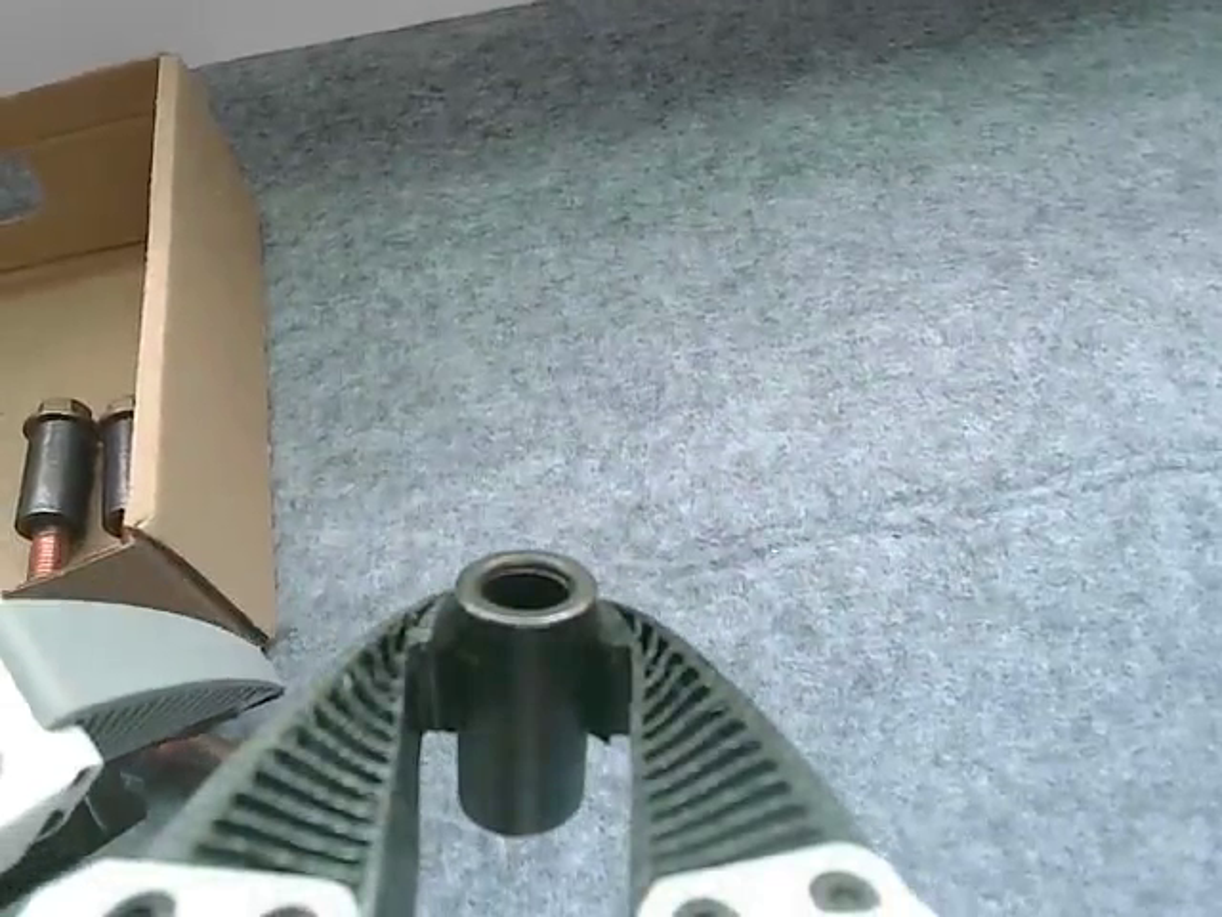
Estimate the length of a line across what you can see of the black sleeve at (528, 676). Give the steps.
Physical size ~ 3.8 cm
Edge pixels: (525, 553), (532, 833)
Size in the image = sqrt((532 - 525)**2 + (833 - 553)**2) = 280 px
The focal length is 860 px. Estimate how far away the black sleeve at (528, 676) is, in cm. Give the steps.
Distance = focal length * physical size / size in the image = 860 * 3.8 / 280 = 11.7 cm
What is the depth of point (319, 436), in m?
0.27
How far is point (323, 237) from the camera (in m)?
0.33
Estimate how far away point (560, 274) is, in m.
0.30
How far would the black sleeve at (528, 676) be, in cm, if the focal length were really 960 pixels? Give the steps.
Distance = focal length * physical size / size in the image = 960 * 3.8 / 280 = 13.0 cm
